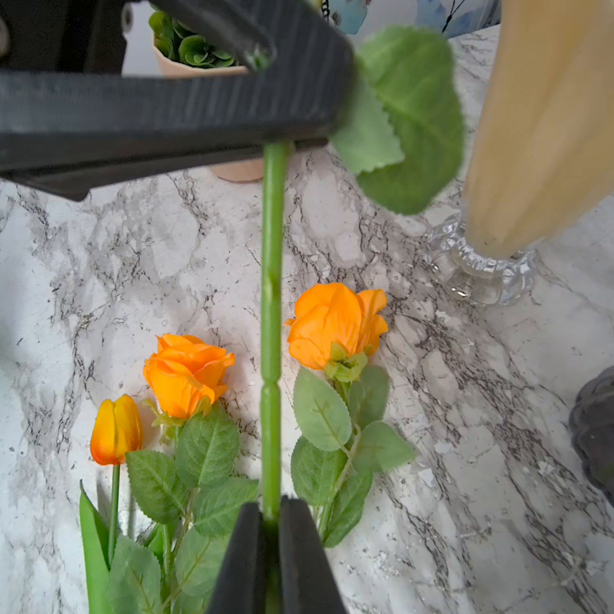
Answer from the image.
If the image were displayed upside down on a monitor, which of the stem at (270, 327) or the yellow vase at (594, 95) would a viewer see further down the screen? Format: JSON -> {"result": "the yellow vase"}
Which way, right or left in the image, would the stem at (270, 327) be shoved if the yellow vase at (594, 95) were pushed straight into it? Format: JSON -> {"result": "left"}
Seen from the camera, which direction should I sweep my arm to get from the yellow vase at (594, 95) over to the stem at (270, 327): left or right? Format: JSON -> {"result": "left"}
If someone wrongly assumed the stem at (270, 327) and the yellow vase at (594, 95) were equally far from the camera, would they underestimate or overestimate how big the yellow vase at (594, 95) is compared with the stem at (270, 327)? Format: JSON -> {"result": "underestimate"}
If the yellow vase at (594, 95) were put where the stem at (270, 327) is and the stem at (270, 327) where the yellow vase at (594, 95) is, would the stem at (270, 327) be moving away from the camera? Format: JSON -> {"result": "yes"}
